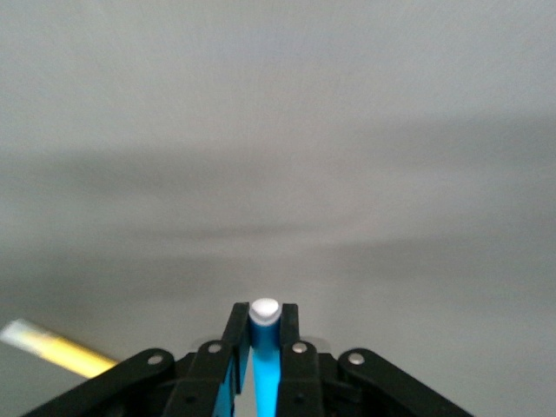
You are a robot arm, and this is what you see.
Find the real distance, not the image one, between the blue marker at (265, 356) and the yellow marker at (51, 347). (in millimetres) approx 220 mm
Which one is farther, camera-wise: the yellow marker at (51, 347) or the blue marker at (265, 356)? The yellow marker is farther.
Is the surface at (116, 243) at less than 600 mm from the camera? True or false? true
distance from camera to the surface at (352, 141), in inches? 8.6 in or so.
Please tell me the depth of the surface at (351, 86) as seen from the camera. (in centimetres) It's roughly 20.7 cm from the lens.
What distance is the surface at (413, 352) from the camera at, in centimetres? 28.7 cm, roughly.
